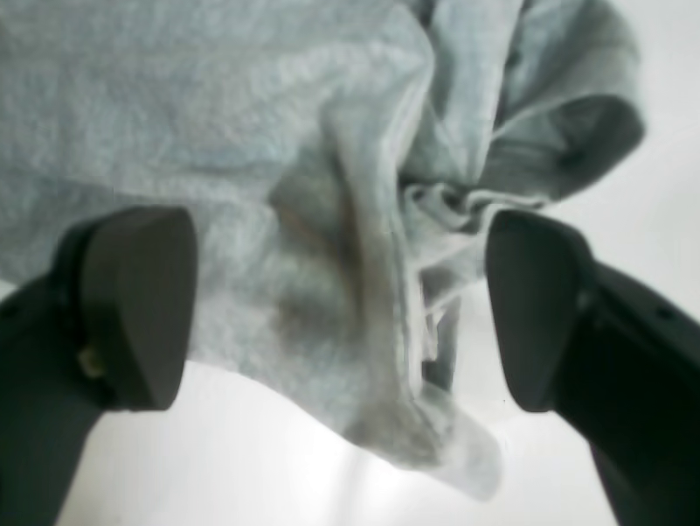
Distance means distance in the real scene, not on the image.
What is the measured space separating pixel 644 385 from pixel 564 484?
16.5 cm

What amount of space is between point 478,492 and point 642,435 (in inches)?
6.39

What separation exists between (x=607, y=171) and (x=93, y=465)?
0.928 ft

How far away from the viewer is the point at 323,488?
222 mm

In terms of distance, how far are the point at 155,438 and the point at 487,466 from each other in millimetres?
161

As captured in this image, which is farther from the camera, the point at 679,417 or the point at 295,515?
the point at 295,515

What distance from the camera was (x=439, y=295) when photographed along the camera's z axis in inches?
6.82

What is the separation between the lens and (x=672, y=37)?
0.690ft

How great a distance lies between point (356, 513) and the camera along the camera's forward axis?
218mm

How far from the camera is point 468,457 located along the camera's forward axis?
20.8 cm

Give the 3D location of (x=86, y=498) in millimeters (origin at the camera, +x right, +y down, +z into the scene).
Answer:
(-136, 121, 242)

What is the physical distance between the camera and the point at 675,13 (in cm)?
21.1

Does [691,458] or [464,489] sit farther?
[464,489]

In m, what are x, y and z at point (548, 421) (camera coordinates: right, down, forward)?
(0.085, 0.068, 0.207)

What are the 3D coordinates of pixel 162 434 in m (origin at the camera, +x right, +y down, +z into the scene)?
(-0.095, 0.087, 0.238)

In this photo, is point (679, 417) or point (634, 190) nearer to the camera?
point (679, 417)

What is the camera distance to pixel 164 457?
237mm

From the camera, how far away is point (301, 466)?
0.225 m

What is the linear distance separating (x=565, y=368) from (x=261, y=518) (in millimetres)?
195

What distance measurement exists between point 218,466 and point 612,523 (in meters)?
0.176

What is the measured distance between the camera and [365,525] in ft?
0.711
